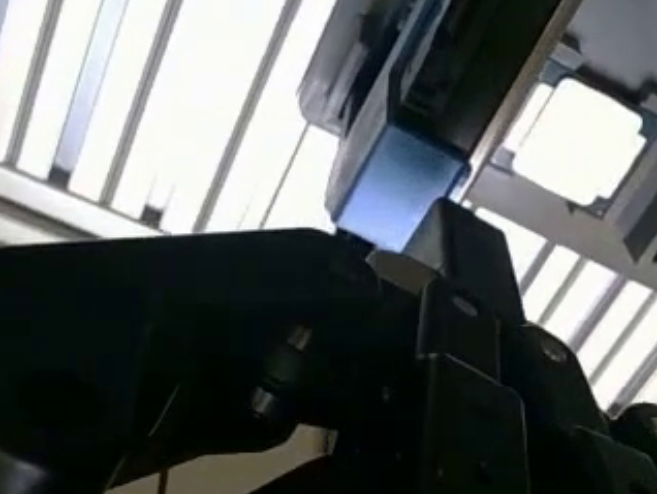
[INFO] estimated depth of the surface at [517, 7] (meters): 0.16
[INFO] farther from lens, the surface at [653, 389] or the surface at [430, 38]: surface at [653, 389]
[INFO] depth to the surface at [267, 110] (meters): 0.33
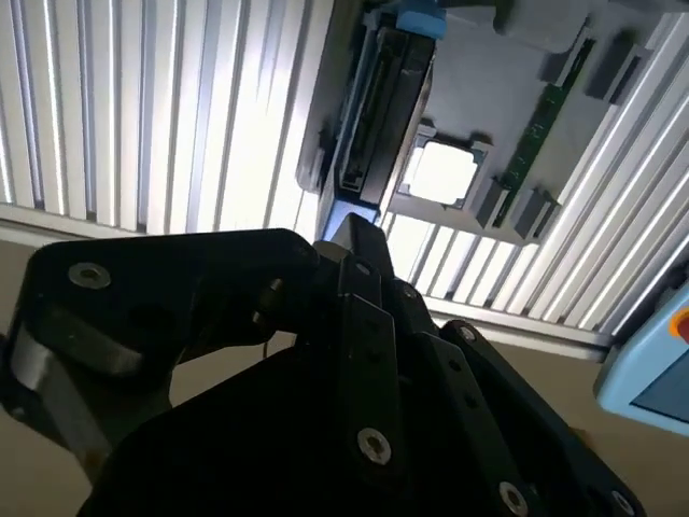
[INFO] estimated depth of the surface at [281, 50] (meters): 0.29
[INFO] farther from lens, the surface at [668, 400] or the surface at [202, 81]: surface at [668, 400]
[INFO] depth to the surface at [398, 451] (meters): 0.06
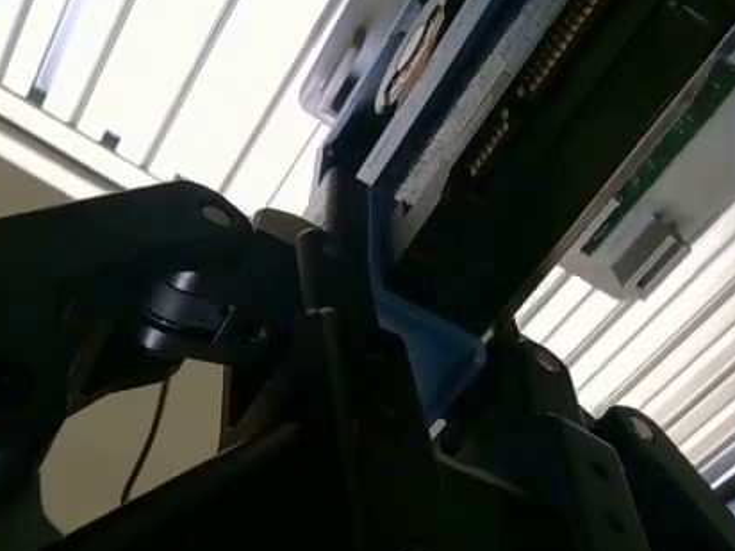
[INFO] estimated depth of the surface at [243, 81] (meters): 0.34
[INFO] farther from lens, the surface at [536, 423] or the surface at [709, 353]: surface at [709, 353]
[INFO] depth to the surface at [578, 254] (meters): 0.35
